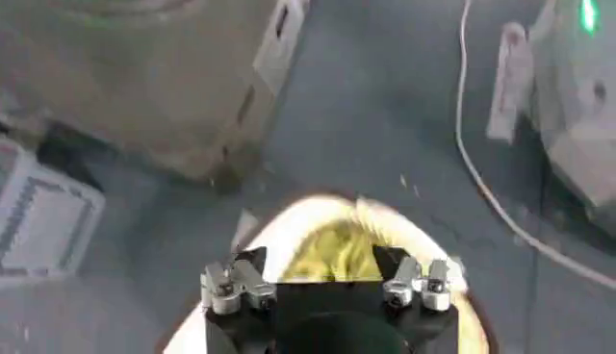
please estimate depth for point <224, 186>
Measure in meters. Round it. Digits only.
0.53

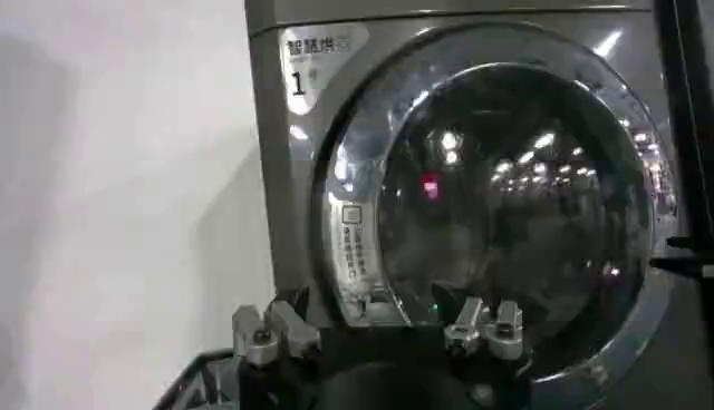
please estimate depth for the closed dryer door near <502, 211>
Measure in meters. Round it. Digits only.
0.58

